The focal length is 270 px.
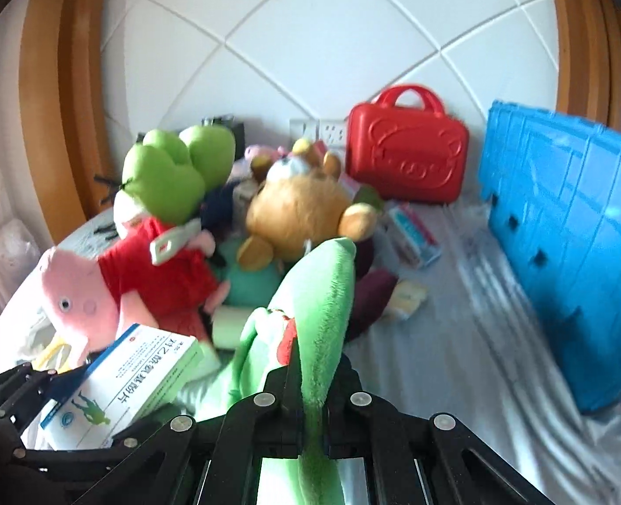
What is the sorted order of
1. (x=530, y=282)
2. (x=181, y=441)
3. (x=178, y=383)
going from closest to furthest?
(x=181, y=441), (x=178, y=383), (x=530, y=282)

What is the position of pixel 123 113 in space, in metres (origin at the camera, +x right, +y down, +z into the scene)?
(-0.625, -0.485, 0.660)

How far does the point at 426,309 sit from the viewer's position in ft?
1.153

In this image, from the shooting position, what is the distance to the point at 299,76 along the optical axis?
637 mm

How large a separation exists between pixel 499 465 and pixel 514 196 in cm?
47.7

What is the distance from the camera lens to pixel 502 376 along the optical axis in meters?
0.244

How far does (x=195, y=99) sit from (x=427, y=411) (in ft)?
2.938

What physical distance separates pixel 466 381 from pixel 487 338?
8.2cm

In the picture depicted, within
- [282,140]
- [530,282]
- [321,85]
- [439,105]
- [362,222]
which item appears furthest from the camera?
[282,140]

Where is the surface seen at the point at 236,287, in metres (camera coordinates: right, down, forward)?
(-0.078, 0.036, 0.279)

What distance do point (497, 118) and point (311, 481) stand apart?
64.3 cm

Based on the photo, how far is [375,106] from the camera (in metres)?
0.578

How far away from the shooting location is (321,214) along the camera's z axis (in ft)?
0.960

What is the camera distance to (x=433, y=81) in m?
0.612

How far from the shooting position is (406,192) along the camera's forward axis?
0.640 meters

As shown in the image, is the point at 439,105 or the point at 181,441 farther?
the point at 439,105

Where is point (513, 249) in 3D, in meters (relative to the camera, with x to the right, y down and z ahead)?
(0.377, -0.013, 0.399)

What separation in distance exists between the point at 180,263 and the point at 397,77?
0.734 meters

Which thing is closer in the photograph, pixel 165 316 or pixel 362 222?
pixel 165 316

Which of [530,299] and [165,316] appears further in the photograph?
[530,299]

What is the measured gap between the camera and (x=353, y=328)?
1.043 feet

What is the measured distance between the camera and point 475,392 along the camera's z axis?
234mm

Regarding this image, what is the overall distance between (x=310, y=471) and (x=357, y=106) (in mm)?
697
